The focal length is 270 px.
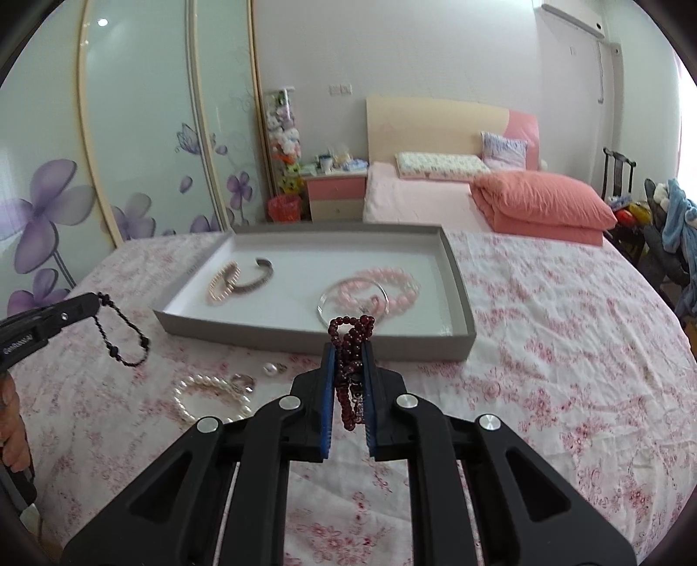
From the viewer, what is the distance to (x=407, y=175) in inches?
64.00

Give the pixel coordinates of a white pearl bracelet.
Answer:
(209, 399)

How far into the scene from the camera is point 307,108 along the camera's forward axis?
1.843 m

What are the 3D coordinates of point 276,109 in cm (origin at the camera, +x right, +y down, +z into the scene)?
(-54.5, -133.1, 170.5)

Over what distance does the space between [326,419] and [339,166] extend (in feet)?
6.804

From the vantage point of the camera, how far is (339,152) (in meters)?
2.040

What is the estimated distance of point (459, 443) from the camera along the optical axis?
6.2 centimetres

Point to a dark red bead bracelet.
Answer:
(351, 344)

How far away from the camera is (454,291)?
26.8 cm

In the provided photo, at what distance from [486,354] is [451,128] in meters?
2.102

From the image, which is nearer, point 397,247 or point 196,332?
point 196,332

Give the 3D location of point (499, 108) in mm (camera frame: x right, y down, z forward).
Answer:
(1219, -1409, 1573)

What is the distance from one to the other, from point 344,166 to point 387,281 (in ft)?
5.977

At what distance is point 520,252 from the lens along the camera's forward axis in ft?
1.148

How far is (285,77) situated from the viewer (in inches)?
66.25

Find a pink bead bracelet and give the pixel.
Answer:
(388, 285)

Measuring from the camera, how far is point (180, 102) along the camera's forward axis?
3.247 ft

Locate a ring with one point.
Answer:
(244,380)

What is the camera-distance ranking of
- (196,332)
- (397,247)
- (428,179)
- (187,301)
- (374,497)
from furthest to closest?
(428,179)
(397,247)
(187,301)
(196,332)
(374,497)

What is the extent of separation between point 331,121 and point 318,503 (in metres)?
2.287

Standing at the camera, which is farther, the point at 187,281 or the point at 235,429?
the point at 187,281
